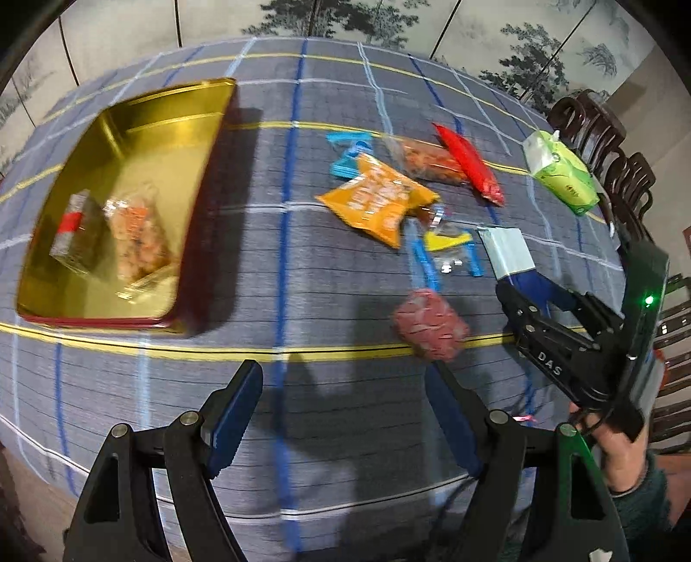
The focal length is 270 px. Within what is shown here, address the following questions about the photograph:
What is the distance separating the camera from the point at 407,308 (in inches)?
6.60

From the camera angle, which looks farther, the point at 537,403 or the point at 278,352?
the point at 537,403

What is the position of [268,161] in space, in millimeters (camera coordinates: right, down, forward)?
(-66, -116, 205)

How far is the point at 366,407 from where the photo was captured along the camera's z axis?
0.160 m

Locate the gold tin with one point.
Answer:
(143,108)

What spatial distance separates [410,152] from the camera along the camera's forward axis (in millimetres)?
209

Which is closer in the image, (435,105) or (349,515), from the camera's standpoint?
(349,515)

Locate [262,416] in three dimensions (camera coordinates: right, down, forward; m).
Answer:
(-0.050, 0.075, 0.145)

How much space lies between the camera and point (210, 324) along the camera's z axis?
0.517ft

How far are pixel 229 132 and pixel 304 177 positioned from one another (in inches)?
3.10

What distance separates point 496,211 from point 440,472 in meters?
0.255

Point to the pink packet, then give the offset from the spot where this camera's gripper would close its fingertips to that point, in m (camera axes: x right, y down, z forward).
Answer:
(430, 324), offset (0.054, -0.015, 0.031)

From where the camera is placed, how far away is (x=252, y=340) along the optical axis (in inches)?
6.29

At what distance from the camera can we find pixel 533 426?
0.179m

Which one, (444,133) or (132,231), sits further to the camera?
(444,133)

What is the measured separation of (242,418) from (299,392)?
7.3cm

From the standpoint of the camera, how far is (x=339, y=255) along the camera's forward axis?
0.189 metres

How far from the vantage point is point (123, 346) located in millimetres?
138

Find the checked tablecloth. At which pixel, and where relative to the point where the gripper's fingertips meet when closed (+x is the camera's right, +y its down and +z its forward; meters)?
(302, 268), offset (-0.028, -0.052, 0.050)

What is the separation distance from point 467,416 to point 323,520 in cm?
13.0
